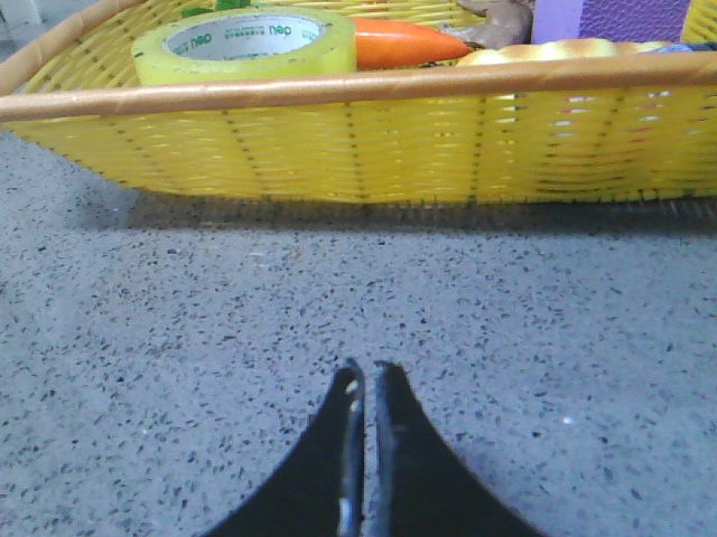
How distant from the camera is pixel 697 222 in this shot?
22.5cm

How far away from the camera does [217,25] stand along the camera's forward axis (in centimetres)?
29.8

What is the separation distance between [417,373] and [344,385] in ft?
0.247

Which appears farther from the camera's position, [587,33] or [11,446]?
[587,33]

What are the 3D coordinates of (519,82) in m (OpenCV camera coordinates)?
(0.048, -0.054, 0.169)

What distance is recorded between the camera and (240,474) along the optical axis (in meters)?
0.150

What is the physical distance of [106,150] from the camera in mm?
224

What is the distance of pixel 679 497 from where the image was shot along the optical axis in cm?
13.7

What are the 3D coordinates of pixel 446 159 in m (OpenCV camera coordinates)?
(0.031, -0.037, 0.207)

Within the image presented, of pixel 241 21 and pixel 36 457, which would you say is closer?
pixel 36 457

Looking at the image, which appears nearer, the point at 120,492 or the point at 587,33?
the point at 120,492

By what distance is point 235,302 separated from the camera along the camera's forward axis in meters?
0.206

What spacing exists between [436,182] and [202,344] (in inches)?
4.29

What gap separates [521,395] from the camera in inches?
6.47

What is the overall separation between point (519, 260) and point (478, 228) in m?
0.025

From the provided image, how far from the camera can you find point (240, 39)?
0.995ft

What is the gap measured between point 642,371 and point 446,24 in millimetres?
312

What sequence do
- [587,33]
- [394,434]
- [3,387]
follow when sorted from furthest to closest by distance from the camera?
1. [587,33]
2. [3,387]
3. [394,434]

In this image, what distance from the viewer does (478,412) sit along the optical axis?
16.1cm

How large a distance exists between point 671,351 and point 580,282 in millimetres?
39

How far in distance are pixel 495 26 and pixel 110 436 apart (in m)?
0.311

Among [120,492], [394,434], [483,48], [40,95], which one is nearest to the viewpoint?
[394,434]

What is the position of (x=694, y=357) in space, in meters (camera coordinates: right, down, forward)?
(0.103, 0.031, 0.171)
